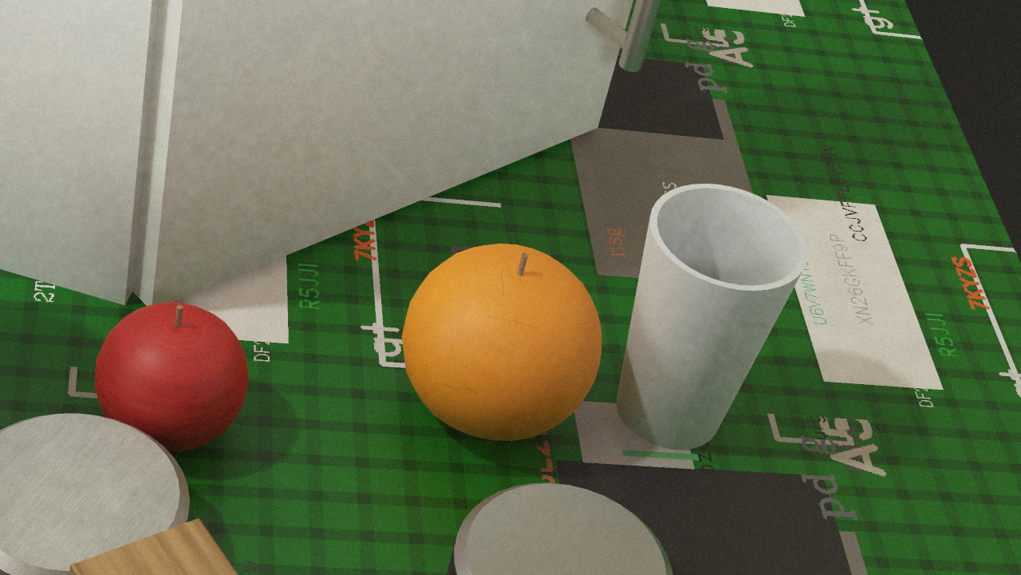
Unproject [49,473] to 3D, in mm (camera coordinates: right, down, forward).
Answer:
(-170, 68, 720)

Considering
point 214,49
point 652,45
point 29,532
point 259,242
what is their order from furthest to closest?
point 652,45
point 259,242
point 214,49
point 29,532

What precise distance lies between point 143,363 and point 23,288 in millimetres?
116

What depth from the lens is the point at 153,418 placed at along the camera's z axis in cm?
75.3

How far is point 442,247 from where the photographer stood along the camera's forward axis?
91.5 cm

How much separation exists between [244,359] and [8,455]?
102mm

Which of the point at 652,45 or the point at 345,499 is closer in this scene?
the point at 345,499

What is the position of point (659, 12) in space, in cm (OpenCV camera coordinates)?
(8.4, -15.5, 110.4)

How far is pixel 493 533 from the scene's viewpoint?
741 mm

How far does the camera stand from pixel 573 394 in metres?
0.795

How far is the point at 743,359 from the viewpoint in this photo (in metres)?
0.808

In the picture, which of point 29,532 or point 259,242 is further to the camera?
point 259,242

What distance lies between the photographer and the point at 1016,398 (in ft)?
2.999

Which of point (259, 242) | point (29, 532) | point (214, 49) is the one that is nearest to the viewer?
point (29, 532)

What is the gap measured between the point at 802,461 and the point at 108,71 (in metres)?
0.338

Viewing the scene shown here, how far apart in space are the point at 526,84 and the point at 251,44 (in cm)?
19.0

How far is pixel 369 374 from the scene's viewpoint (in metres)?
0.842

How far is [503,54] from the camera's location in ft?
2.972

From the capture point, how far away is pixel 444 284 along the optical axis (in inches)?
31.21

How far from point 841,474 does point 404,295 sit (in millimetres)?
210

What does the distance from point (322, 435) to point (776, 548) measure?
19.4cm

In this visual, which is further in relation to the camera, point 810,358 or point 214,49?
point 810,358

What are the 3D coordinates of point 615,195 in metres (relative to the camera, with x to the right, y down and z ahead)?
(0.052, -0.046, 0.970)
